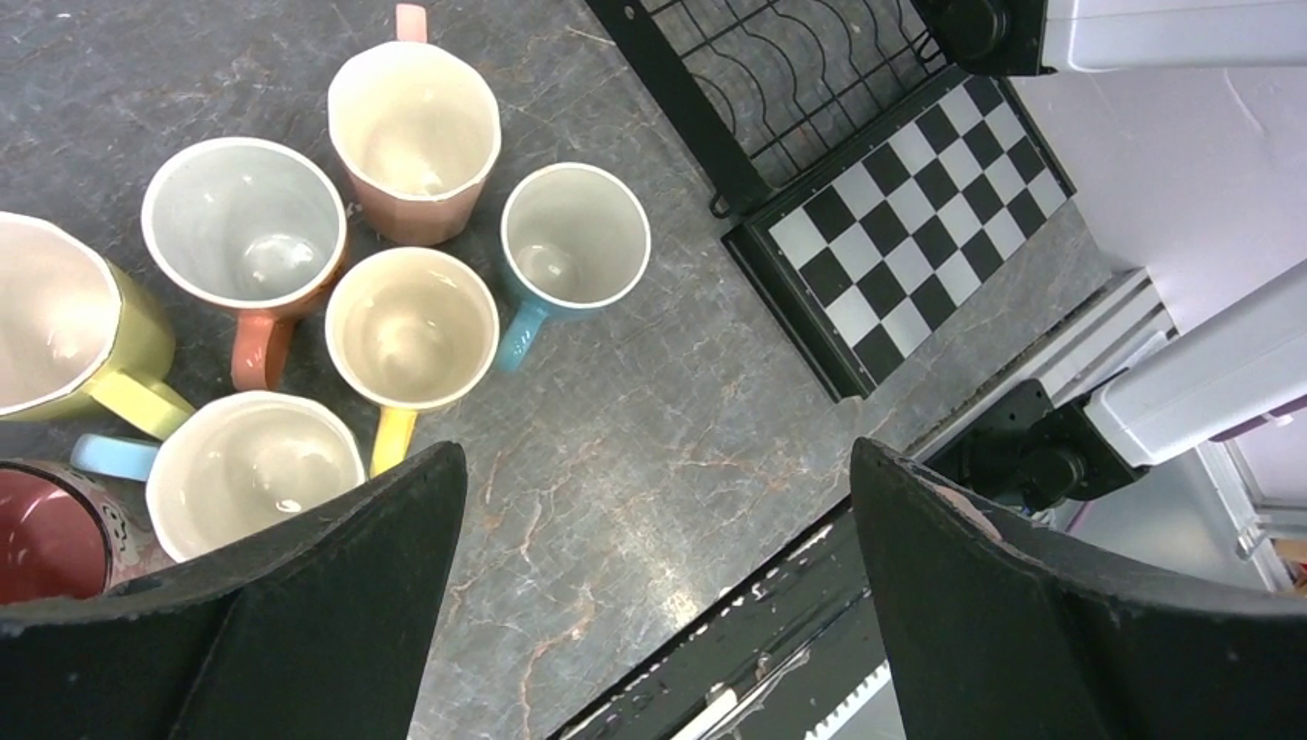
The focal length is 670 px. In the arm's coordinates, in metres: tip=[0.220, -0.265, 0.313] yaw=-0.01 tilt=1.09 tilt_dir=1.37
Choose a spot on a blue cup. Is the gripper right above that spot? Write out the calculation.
Blue cup: pixel (111, 455)
Spot straight below the gripper: (499, 479)
Error right in the image ≈ -0.171 m
Error up in the image ≈ 0.008 m
Image right, in the arm's axes = (cos(yaw), sin(yaw)) = (cos(-0.01), sin(-0.01)) = (1.000, -0.010)
Image up, in the arm's axes = (-sin(yaw), cos(yaw)) = (0.010, 1.000)
Move = error right × image right + error up × image up = -0.171 × (1.000, -0.010) + 0.008 × (0.010, 1.000) = (-0.171, 0.010) m
Target = tip + move = (0.220, -0.265) + (-0.171, 0.010) = (0.049, -0.255) m
Length of the move = √((-0.171)² + 0.010²) = 0.171 m
Lined up (within 0.02 m)? 0.171 ≥ 0.02, so no
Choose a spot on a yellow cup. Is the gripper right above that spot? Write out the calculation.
Yellow cup: pixel (60, 350)
Spot straight below the gripper: (499, 479)
Error right in the image ≈ -0.211 m
Error up in the image ≈ 0.058 m
Image right, in the arm's axes = (cos(yaw), sin(yaw)) = (cos(-0.01), sin(-0.01)) = (1.000, -0.010)
Image up, in the arm's axes = (-sin(yaw), cos(yaw)) = (0.010, 1.000)
Move = error right × image right + error up × image up = -0.211 × (1.000, -0.010) + 0.058 × (0.010, 1.000) = (-0.210, 0.060) m
Target = tip + move = (0.220, -0.265) + (-0.210, 0.060) = (0.010, -0.205) m
Length of the move = √((-0.210)² + 0.060²) = 0.218 m
Lined up (within 0.02 m)? 0.218 ≥ 0.02, so no
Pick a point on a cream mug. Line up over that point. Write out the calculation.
Cream mug: pixel (410, 309)
Spot straight below the gripper: (499, 479)
Error right in the image ≈ -0.059 m
Error up in the image ≈ 0.100 m
Image right, in the arm's axes = (cos(yaw), sin(yaw)) = (cos(-0.01), sin(-0.01)) = (1.000, -0.010)
Image up, in the arm's axes = (-sin(yaw), cos(yaw)) = (0.010, 1.000)
Move = error right × image right + error up × image up = -0.059 × (1.000, -0.010) + 0.100 × (0.010, 1.000) = (-0.058, 0.101) m
Target = tip + move = (0.220, -0.265) + (-0.058, 0.101) = (0.162, -0.164) m
Length of the move = √((-0.058)² + 0.101²) = 0.116 m
Lined up before the move (within 0.02 m)? 0.116 ≥ 0.02, so no
